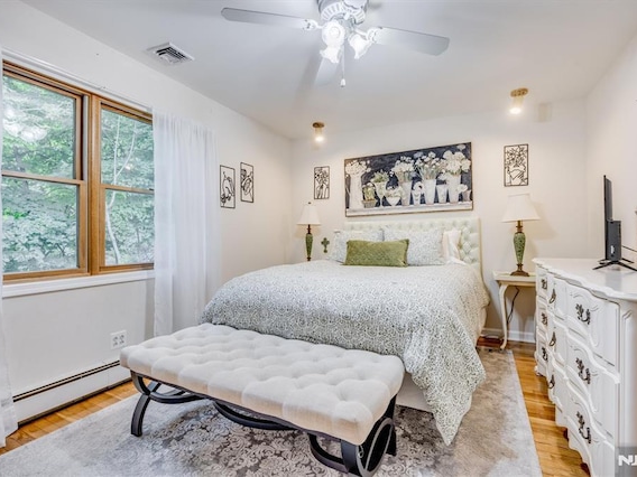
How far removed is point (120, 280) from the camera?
2.49 meters

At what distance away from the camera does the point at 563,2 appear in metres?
1.81

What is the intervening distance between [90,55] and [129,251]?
1.45 m

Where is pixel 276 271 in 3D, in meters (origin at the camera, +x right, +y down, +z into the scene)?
(-0.33, 0.26, 2.52)

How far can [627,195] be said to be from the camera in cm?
219

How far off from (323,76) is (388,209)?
204cm

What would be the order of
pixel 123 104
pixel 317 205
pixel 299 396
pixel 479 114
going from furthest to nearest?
pixel 317 205
pixel 479 114
pixel 123 104
pixel 299 396

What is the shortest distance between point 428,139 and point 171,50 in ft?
8.99

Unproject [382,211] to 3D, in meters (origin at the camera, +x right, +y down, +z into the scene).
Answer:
(0.81, -0.34, 3.92)

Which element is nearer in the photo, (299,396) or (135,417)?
(299,396)

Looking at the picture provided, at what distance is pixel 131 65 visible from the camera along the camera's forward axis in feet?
8.39

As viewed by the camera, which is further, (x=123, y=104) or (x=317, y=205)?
(x=317, y=205)

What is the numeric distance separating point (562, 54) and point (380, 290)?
2308 mm

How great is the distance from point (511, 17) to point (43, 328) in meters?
3.54

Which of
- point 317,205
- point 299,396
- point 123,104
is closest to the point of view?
point 299,396

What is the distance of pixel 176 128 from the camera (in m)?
2.83

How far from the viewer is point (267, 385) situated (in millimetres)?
1313

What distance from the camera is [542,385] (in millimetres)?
2255

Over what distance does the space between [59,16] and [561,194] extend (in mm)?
4364

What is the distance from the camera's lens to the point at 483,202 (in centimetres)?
346

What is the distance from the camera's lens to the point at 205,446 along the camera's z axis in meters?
1.66

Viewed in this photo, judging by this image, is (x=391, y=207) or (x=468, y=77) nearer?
(x=468, y=77)

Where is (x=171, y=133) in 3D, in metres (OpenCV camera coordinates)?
(-1.27, -0.91, 2.78)
